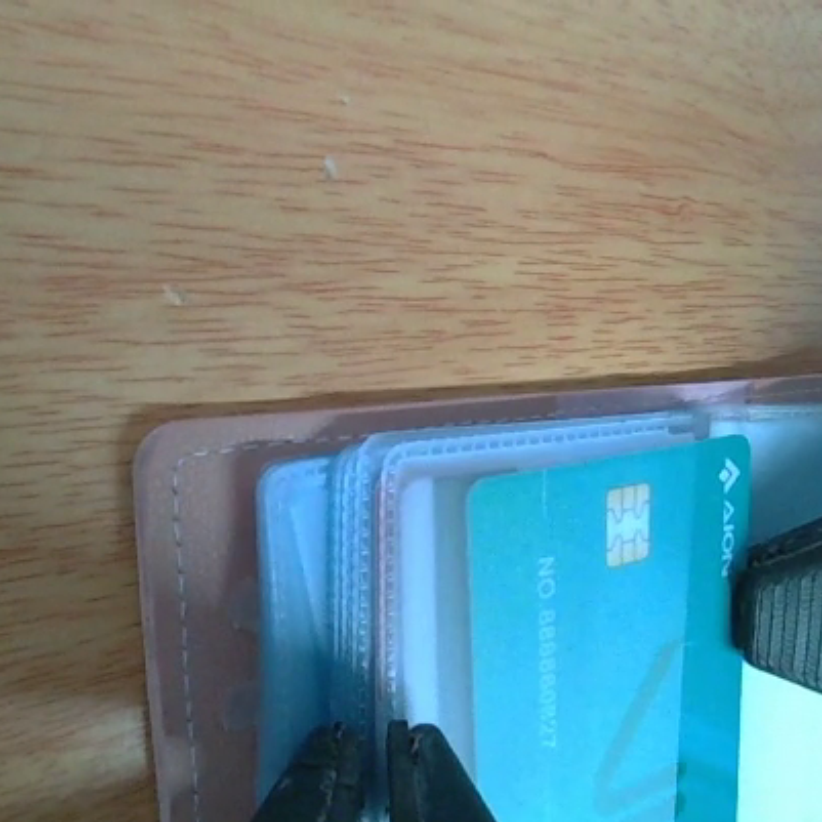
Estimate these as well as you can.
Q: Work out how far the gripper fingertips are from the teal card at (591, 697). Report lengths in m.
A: approximately 0.04 metres
